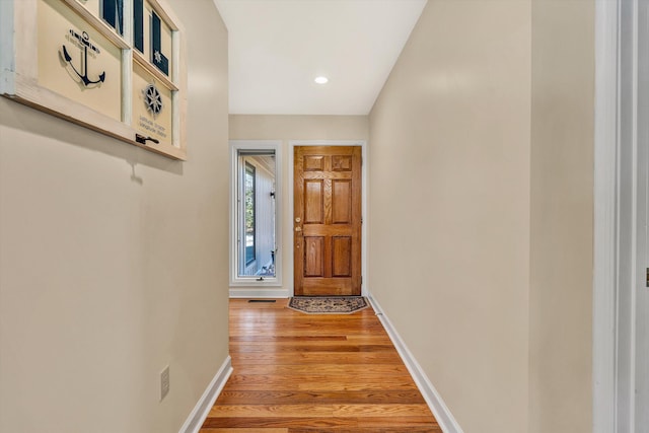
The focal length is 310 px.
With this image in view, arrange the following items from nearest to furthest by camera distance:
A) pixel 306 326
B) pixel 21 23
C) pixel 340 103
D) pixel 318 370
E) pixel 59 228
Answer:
pixel 21 23, pixel 59 228, pixel 318 370, pixel 306 326, pixel 340 103

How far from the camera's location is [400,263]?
2598 mm

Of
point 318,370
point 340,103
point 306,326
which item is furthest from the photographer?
point 340,103

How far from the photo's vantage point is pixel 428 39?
1878 millimetres

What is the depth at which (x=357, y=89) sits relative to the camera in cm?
328

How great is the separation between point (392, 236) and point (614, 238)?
212 cm

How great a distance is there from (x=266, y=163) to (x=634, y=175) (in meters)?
5.18

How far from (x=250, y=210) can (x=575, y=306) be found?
4213 millimetres

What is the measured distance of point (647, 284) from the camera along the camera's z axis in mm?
736

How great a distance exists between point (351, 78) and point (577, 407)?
2.86 meters

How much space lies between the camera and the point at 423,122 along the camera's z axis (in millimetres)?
1975

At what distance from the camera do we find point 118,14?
0.98m

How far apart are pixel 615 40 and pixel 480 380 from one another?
121cm

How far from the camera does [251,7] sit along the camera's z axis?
1.95 metres

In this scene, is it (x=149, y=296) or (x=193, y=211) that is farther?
(x=193, y=211)

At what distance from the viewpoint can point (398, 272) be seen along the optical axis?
266 cm

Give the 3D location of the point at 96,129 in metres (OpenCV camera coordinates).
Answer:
(-0.65, -0.25, 0.89)

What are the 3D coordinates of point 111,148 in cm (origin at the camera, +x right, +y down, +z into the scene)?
(-66, -21, 97)

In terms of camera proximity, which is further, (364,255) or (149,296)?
(364,255)

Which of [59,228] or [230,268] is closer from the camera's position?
[59,228]

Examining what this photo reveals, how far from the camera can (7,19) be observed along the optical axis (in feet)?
2.05

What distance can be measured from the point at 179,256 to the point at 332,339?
5.78 ft

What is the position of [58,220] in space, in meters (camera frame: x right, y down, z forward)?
(-0.66, 0.01, 0.78)
